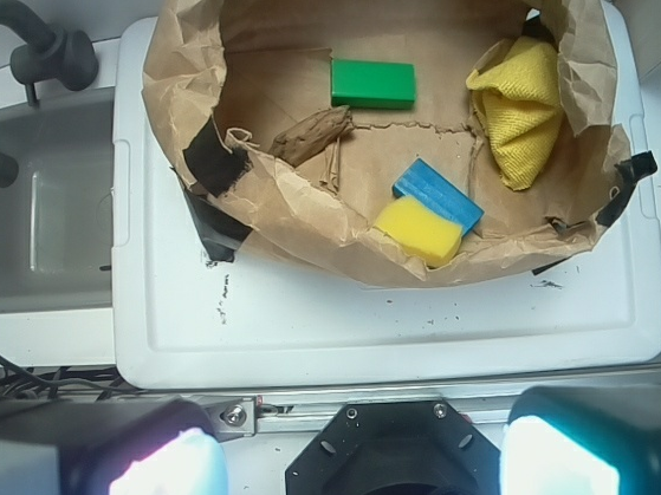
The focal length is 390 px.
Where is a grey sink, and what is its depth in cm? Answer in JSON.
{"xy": [45, 222], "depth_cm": 30.3}
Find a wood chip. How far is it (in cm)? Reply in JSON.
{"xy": [310, 134], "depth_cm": 27.4}
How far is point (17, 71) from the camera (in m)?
0.277
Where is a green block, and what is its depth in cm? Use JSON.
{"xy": [373, 84], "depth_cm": 27.7}
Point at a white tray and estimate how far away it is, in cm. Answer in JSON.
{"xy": [377, 334], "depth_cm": 28.2}
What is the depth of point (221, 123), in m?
0.290
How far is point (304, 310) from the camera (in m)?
0.284
